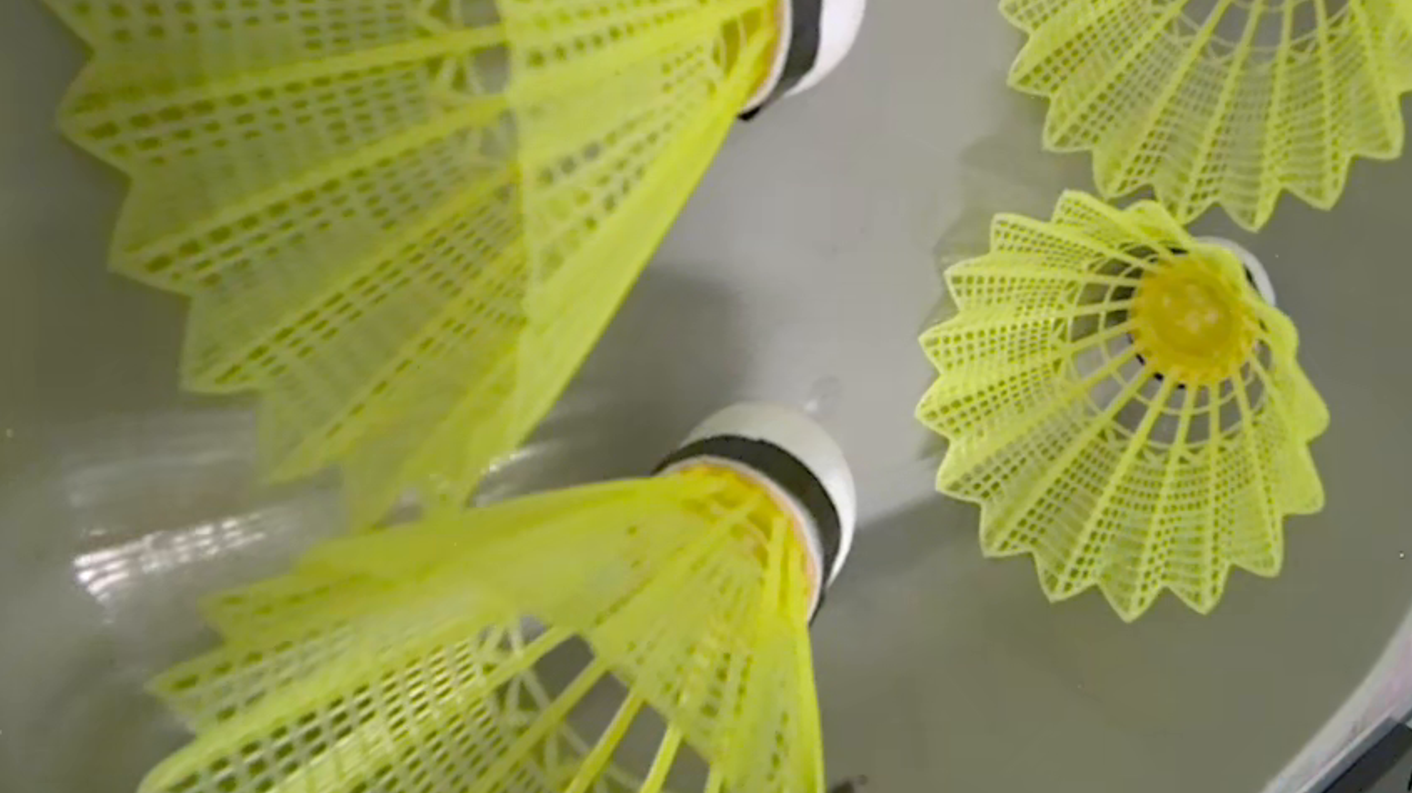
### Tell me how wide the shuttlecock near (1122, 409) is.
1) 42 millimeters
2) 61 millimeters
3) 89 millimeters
2)

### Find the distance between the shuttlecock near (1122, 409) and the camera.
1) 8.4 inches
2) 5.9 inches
1)

